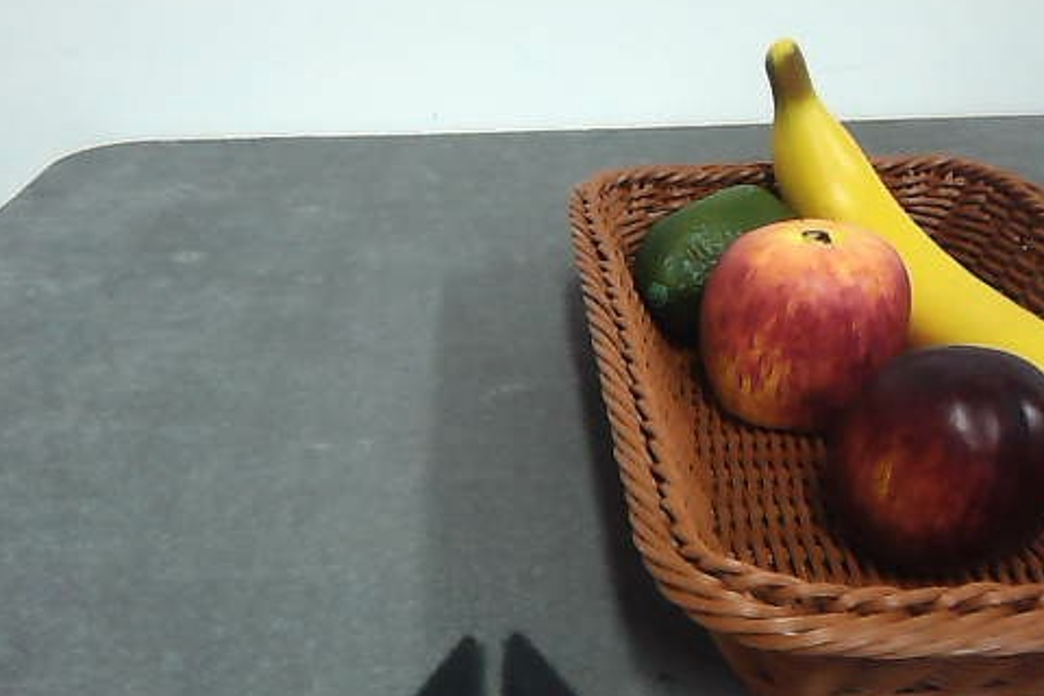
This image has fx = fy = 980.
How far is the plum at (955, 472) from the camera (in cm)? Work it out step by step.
Actual span ≈ 6.1 cm
Edge pixels: (910, 350), (988, 558)
Apparent span = sqrt((988 - 910)^2 + (558 - 350)^2) = 222 px
Distance = focal length * actual span / apparent span = 980 * 6.1 / 222 = 26.9 cm
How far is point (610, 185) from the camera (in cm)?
43.2
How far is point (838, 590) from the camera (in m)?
0.210
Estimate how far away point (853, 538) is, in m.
0.290
